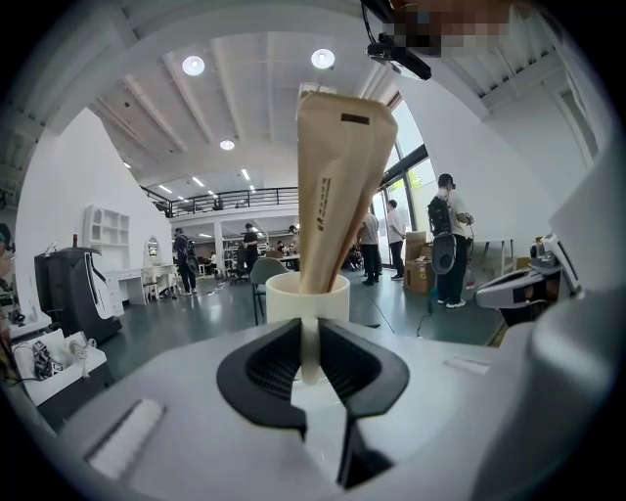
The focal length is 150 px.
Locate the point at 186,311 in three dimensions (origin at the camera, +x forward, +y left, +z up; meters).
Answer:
(1.890, 2.019, -1.041)

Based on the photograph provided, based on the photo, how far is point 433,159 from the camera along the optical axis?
203.8 cm

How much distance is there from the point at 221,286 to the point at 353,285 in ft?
11.727

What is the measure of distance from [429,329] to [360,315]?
77.0 cm

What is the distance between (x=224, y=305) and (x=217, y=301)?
0.377m

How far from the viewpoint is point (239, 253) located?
4114 millimetres

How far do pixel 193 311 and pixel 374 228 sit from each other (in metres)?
3.654

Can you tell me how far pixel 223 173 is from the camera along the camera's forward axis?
643.1 centimetres

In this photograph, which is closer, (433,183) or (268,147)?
(433,183)

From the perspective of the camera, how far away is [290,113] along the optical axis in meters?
4.553

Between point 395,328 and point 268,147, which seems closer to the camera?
point 395,328

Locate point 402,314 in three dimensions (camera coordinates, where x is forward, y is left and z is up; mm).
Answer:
(1464, -1077, -772)

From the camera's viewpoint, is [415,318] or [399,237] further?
[399,237]

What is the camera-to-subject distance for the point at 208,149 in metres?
5.344

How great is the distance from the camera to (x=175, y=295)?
2.754m

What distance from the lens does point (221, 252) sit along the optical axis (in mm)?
5362

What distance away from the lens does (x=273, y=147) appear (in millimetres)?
6139
